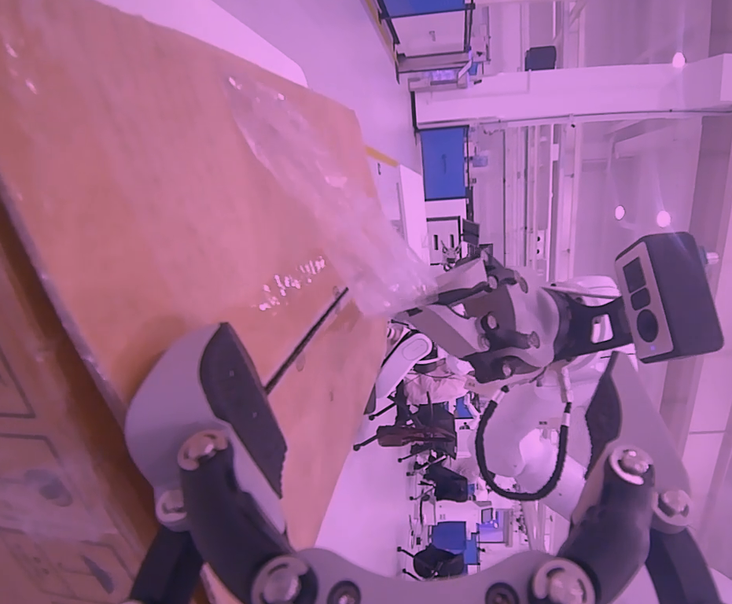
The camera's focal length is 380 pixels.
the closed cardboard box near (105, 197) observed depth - 9.8 centimeters
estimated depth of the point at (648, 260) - 17.4 centimeters
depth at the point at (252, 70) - 17.2 centimeters
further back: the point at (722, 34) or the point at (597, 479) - the point at (722, 34)
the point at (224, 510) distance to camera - 7.0 centimeters
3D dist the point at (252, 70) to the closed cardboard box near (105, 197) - 10.6 centimeters
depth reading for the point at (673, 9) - 401.6 centimeters
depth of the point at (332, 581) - 5.9 centimeters
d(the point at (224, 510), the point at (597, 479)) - 7.4 centimeters
